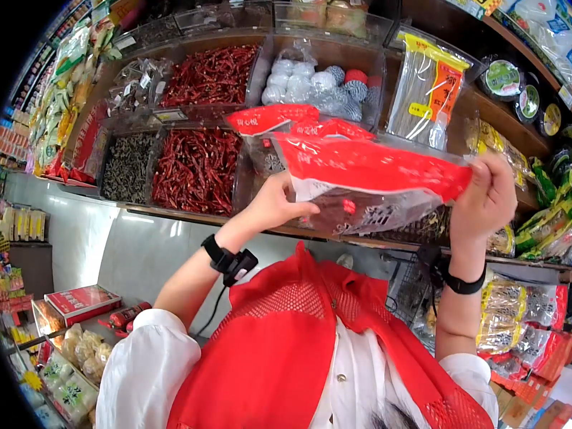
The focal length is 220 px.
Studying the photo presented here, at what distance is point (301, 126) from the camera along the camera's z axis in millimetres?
462

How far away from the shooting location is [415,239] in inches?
26.66

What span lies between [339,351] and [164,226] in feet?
5.112

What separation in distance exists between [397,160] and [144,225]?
1780mm

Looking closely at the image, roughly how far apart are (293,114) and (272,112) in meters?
0.046

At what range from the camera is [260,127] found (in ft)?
1.572

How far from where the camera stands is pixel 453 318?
0.728 ft

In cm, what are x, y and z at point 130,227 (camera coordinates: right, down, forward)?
(-132.1, 8.2, 151.1)

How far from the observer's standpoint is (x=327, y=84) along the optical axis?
1.645 ft

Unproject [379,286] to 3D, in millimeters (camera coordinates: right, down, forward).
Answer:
(217, 170, 466)

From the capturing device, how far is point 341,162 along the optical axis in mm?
191

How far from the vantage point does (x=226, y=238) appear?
31.8cm

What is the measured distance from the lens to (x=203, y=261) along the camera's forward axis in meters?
0.304

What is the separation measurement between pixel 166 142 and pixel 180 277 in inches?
20.45

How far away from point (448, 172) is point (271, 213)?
0.751 ft

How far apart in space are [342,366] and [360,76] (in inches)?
26.71

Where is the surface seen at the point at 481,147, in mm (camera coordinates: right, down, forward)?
(655, -252, 507)

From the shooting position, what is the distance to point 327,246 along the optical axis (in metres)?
1.389
